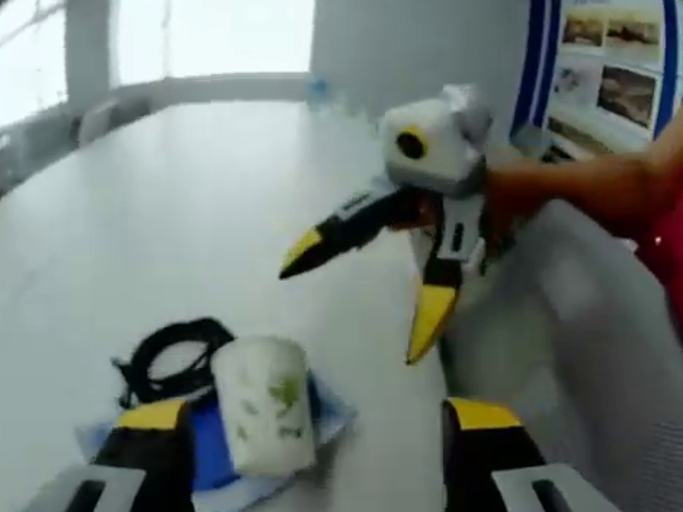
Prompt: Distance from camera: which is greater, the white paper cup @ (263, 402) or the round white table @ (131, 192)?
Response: The round white table

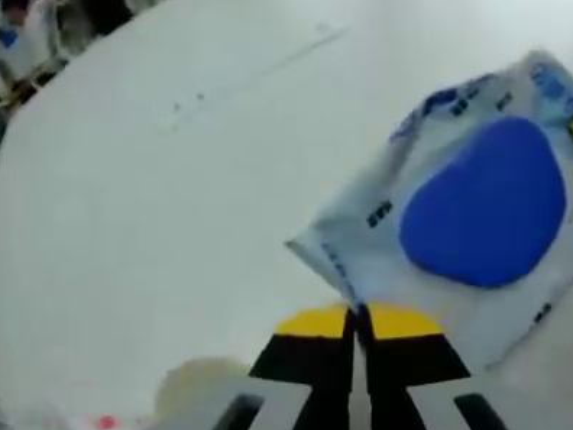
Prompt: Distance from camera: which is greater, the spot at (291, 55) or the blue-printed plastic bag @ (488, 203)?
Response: The spot at (291, 55)

